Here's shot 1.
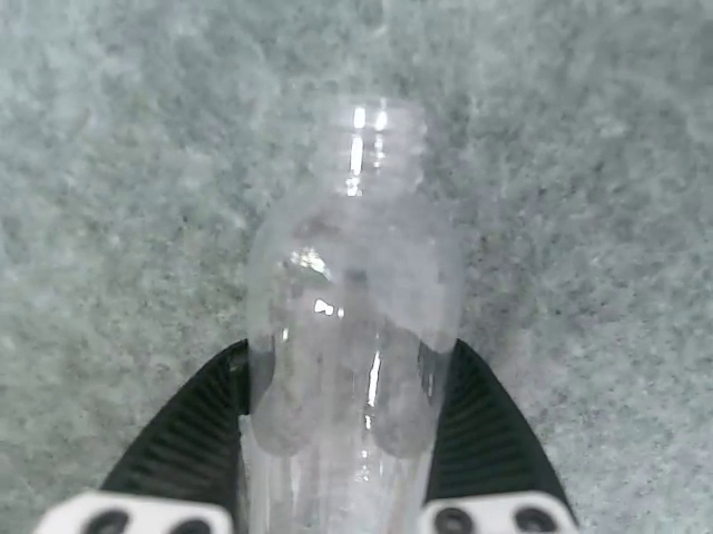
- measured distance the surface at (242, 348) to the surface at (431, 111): 72 mm
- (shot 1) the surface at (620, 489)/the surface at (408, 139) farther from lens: the surface at (620, 489)
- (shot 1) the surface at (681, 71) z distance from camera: 111 mm
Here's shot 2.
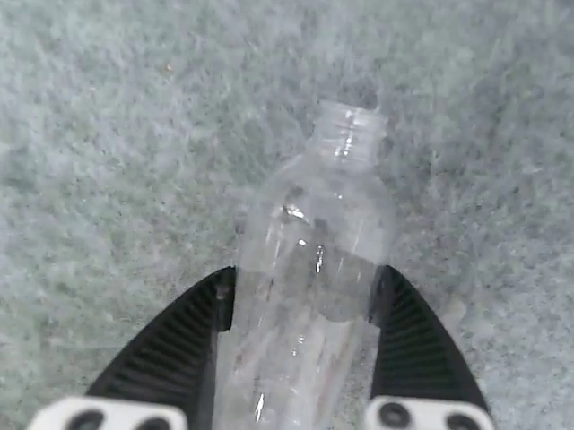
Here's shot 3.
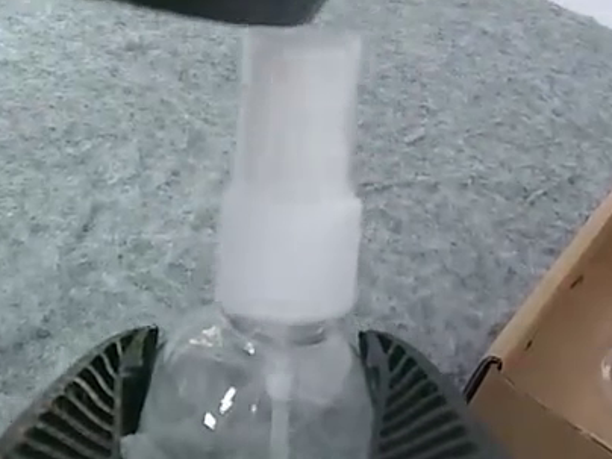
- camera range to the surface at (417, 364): 116 mm
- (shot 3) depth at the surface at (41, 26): 342 mm
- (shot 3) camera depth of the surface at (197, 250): 268 mm
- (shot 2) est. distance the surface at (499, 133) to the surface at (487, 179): 15 mm
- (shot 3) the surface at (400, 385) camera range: 111 mm
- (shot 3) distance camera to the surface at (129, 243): 266 mm
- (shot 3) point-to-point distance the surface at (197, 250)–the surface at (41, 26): 163 mm
